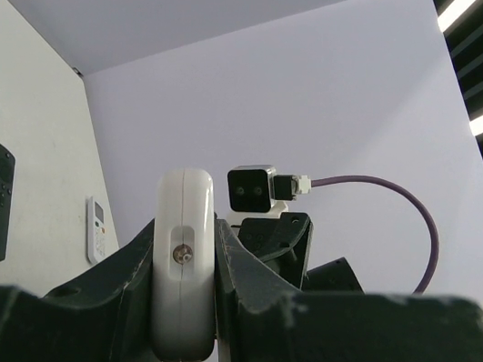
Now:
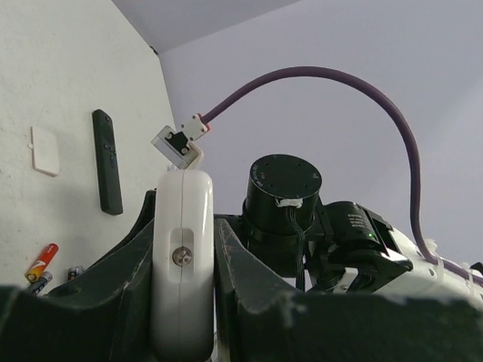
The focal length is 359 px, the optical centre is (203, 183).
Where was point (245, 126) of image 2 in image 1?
[172, 156]
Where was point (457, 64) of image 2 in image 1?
[370, 105]
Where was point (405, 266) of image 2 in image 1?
hidden
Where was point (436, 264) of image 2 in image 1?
hidden
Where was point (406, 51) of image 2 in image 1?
[325, 90]
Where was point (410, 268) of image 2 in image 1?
hidden
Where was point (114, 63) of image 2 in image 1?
[24, 88]
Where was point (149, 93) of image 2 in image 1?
[68, 119]
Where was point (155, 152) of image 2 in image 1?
[71, 185]
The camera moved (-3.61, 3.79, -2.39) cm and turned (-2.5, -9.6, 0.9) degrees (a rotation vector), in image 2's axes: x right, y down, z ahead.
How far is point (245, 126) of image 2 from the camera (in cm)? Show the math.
Same point in image 1: (172, 156)
Lens distortion: small
With the camera's turn undone = (172, 156) rotated by (2.5, 9.6, -0.9) degrees = (232, 140)
Disparity in y = 140 − 126 = 14 px
Pixels from centre = 140 − 183 = -43 px
Depth = (focal length × move down − pixels from centre × move ahead) ÷ disparity = (359 × 3.79 − (-43) × (-2.39)) ÷ 14 = (1360.61 − 102.77) ÷ 14 = 1257.84 ÷ 14 = 89.8 cm
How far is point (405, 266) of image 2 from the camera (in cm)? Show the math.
Same point in image 1: hidden, so can't triangulate
Depth ≈ 31.2 cm
